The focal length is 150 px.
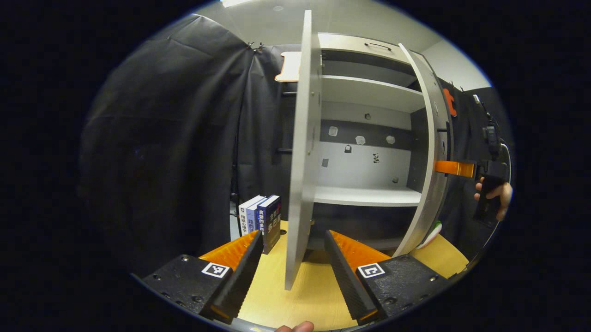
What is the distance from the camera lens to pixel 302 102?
0.525 ft

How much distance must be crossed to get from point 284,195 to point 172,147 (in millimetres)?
629

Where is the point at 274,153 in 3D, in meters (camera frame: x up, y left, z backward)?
(0.093, 0.110, -0.792)

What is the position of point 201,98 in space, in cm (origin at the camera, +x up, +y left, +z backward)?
(34.7, 40.2, -47.8)

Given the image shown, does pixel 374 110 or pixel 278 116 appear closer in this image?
pixel 374 110

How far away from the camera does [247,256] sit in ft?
0.296

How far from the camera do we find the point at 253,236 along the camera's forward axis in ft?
0.417

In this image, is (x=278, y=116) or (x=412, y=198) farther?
(x=278, y=116)

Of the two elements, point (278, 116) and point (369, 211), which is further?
point (278, 116)

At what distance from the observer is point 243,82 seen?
696 mm

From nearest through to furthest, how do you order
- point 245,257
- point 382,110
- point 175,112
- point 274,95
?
point 245,257
point 175,112
point 382,110
point 274,95

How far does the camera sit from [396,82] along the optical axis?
1.630 feet

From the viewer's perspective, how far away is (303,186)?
6.97 inches

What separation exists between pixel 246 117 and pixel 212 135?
22.8 centimetres

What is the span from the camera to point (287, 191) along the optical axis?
811 mm

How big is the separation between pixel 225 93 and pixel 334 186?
2.453 ft

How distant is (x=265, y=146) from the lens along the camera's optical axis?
79.0 cm

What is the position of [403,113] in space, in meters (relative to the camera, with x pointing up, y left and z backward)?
(0.331, -0.573, -0.563)

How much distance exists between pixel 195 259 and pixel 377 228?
66.8cm

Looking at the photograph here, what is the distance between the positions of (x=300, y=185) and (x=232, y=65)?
86.2 centimetres

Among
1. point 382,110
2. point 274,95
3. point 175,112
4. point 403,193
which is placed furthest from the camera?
point 274,95

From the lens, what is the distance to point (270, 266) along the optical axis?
43.1 cm

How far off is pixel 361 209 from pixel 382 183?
0.180m
